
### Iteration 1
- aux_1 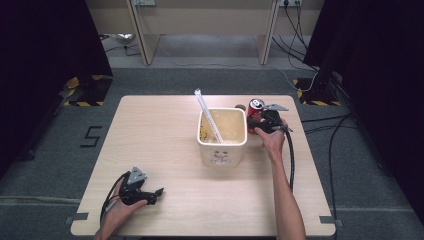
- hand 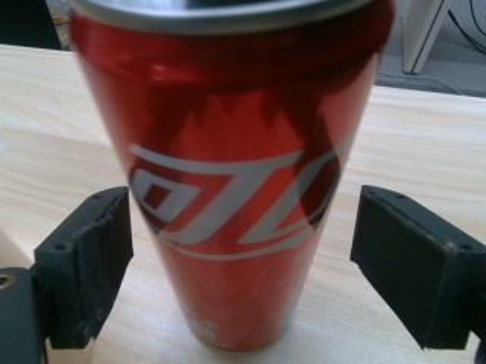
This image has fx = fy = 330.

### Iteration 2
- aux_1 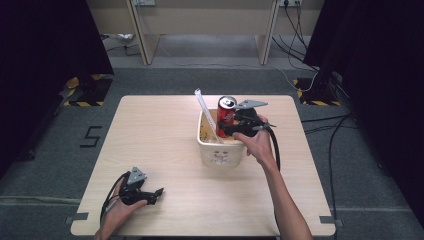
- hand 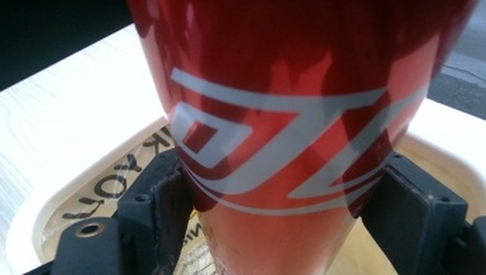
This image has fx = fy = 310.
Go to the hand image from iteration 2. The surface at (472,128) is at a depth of 33 centimeters.
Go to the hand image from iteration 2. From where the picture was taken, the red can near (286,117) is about 5 centimeters away.
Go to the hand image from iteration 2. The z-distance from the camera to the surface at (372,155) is 6 centimeters.
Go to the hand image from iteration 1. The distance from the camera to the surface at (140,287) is 17 centimeters.
